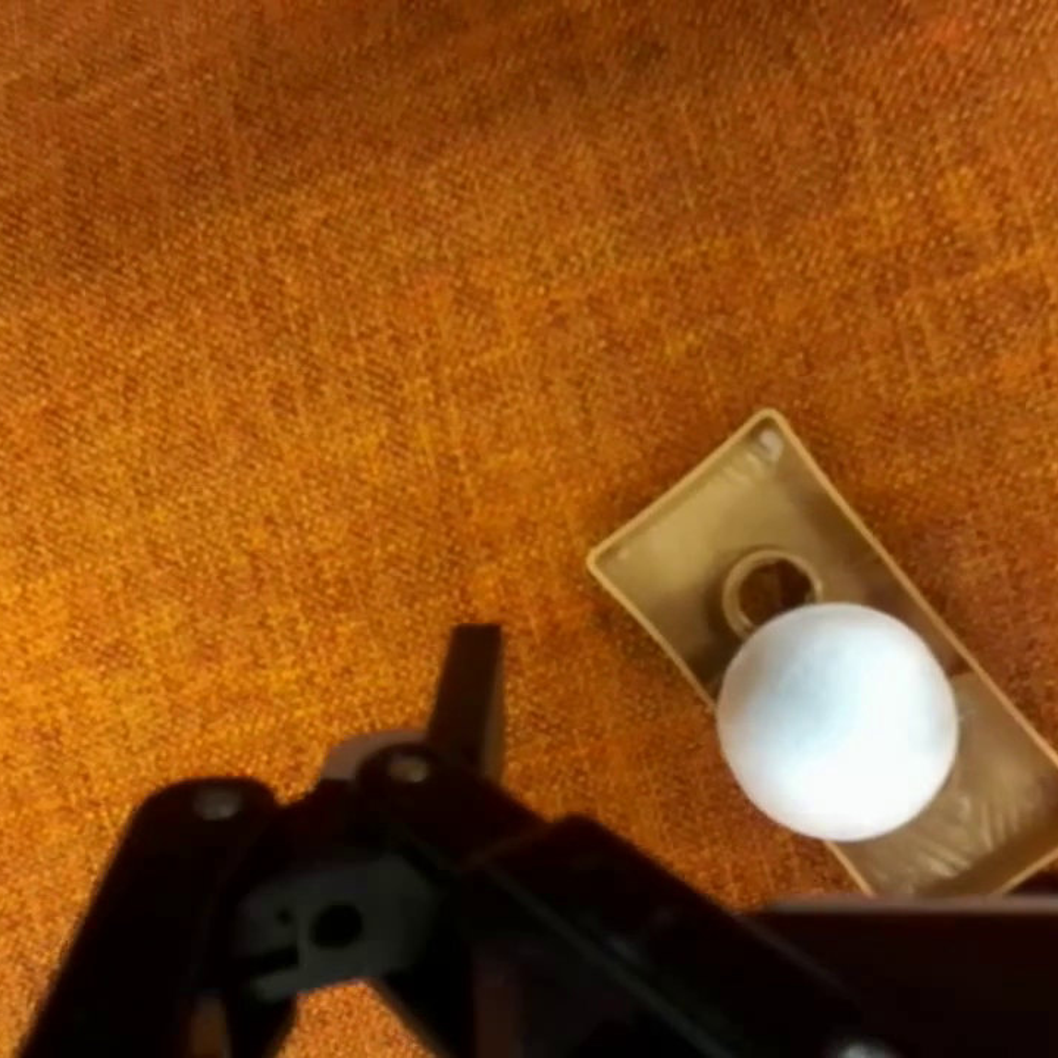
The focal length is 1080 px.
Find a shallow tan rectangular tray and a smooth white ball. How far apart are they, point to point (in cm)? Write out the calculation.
Shallow tan rectangular tray: at (985, 807), depth: about 18.7 cm
Smooth white ball: at (838, 722), depth: about 15.9 cm
Difference across the image: about 3.7 cm
Depth difference = 18.7 - 15.9 = 2.8 cm
Distance = sqrt(difference across the image^2 + depth difference^2) = sqrt(3.7^2 + 2.8^2) = 4.6 cm
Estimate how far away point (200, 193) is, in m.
0.198
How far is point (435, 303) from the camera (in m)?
0.194
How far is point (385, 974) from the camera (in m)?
0.116
